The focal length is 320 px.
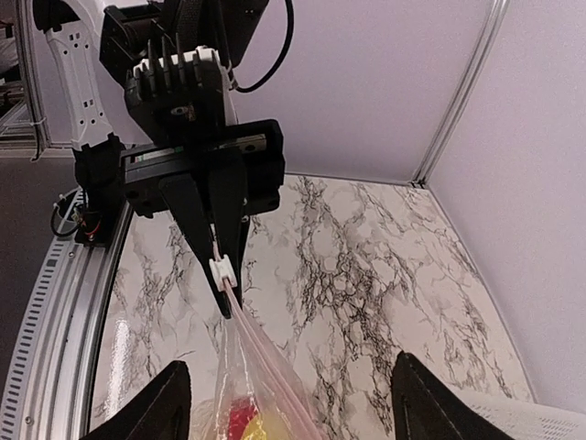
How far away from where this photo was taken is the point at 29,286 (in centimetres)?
37.9

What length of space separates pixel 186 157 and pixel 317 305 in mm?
370

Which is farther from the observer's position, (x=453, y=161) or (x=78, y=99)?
(x=453, y=161)

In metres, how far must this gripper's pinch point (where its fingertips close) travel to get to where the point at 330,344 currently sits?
0.368

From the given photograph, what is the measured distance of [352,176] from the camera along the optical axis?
81.0 centimetres

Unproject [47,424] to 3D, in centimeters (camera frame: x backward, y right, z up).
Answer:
(-25.4, -29.6, -25.7)

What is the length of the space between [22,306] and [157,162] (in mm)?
416

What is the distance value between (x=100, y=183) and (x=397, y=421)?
0.521 metres

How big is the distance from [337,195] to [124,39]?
1.800ft

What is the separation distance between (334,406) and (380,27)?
27.47 inches

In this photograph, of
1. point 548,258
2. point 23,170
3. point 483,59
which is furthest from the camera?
point 483,59

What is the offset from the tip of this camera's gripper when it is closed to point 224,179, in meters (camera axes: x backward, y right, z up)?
(-0.069, -0.033, 0.072)

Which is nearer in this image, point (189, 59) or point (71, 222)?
point (189, 59)

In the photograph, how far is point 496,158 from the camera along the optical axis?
0.589 m

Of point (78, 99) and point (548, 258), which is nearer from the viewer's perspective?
point (78, 99)

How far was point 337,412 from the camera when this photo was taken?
357 millimetres

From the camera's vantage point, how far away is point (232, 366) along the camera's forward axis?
38.1 centimetres

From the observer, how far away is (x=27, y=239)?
0.435 meters

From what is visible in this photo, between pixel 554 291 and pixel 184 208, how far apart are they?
2.021ft

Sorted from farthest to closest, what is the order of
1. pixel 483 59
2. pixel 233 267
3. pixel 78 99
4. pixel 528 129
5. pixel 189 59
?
pixel 483 59
pixel 528 129
pixel 78 99
pixel 233 267
pixel 189 59

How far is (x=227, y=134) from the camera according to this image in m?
0.176

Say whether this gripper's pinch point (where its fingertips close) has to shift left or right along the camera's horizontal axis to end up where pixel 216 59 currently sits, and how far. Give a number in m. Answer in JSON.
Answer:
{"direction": "left", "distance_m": 0.025}

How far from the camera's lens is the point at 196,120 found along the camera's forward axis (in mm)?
127

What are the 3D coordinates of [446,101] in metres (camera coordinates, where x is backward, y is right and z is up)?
(-0.707, 0.417, 0.300)

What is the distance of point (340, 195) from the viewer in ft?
2.269

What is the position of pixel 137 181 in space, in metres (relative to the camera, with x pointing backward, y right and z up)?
(-0.157, -0.080, 0.020)

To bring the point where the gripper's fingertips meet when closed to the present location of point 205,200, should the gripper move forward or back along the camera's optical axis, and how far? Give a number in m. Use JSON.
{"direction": "forward", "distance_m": 0.070}
